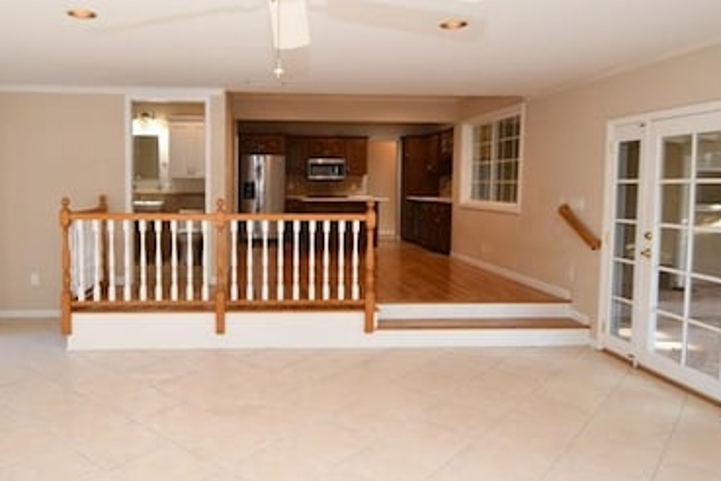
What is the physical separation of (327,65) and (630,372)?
344 cm

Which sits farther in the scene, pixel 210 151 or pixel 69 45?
pixel 210 151

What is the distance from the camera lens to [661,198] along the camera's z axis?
448cm

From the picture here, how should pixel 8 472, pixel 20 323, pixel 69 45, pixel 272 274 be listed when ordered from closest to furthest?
1. pixel 8 472
2. pixel 69 45
3. pixel 20 323
4. pixel 272 274

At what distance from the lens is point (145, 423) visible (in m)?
3.23

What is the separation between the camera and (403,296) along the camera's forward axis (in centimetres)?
561

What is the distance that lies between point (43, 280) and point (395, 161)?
24.6 feet

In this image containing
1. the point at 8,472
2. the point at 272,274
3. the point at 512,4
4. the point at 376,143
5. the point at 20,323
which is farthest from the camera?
the point at 376,143

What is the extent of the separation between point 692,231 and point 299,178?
706 centimetres

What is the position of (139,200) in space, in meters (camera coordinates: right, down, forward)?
(-3.22, -0.58, 7.67)

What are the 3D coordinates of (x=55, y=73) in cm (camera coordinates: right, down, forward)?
(-278, -152, 470)

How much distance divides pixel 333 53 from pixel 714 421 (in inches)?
139

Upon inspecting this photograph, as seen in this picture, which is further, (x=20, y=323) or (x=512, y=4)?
(x=20, y=323)

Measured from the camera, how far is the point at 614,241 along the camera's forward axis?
5006 millimetres

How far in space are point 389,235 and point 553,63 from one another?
6833mm

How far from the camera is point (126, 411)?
337cm

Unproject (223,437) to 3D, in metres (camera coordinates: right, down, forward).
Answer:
(-0.80, 1.13, 3.12)

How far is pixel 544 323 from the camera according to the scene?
5374mm

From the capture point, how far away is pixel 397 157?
11.3m

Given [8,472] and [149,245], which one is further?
[149,245]

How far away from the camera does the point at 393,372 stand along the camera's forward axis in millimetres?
4357

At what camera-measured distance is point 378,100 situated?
8.28 m

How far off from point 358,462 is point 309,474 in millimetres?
288
